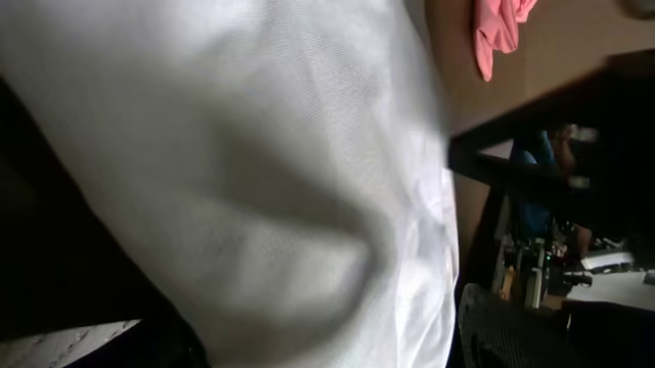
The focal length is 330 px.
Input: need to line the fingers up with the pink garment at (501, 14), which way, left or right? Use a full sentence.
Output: To center on the pink garment, the arm must translate right.
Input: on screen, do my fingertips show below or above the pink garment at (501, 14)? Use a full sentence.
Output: In the image, the fingertips are below the pink garment at (501, 14).
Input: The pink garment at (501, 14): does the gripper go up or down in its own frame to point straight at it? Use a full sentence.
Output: For pointing at the pink garment at (501, 14), the required vertical shift in gripper coordinates is up.
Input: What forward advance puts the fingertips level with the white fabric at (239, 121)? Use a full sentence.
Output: The along-axis distance from the fingertips to the white fabric at (239, 121) works out to 28 mm.
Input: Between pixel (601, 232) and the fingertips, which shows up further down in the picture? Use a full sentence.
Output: The fingertips are further down in the picture.
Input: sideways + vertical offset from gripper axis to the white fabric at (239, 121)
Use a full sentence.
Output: Getting the TCP in line with the white fabric at (239, 121) takes 26 mm to the left and 45 mm up.
